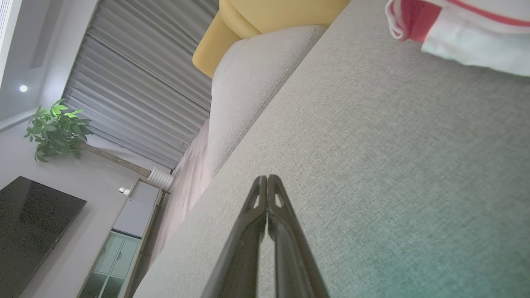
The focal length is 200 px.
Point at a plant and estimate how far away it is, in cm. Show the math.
Position in the image: (56, 132)
Edge pixels: (54, 104), (60, 155)
Span in the image = √((60 − 54)² + (155 − 104)²) = 51 px
Physical span ≈ 70.6 cm
Distance from the camera = focal length × physical span / span in the image = 200 × 70.6 / 51 = 276.9 cm
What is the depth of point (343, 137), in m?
0.181
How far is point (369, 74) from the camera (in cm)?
19.4
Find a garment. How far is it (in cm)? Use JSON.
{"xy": [455, 28], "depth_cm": 11.2}
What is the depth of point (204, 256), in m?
0.277
